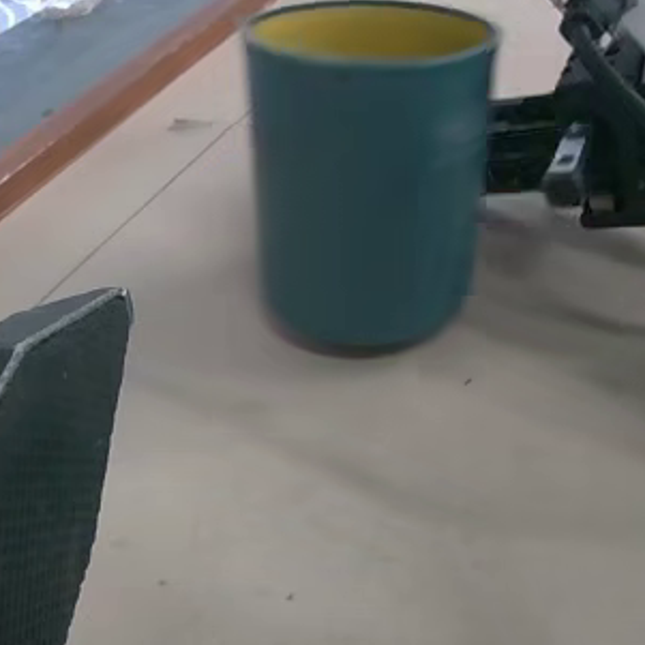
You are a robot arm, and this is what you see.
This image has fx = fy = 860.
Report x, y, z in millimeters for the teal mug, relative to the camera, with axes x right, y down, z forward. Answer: 16, -14, 246
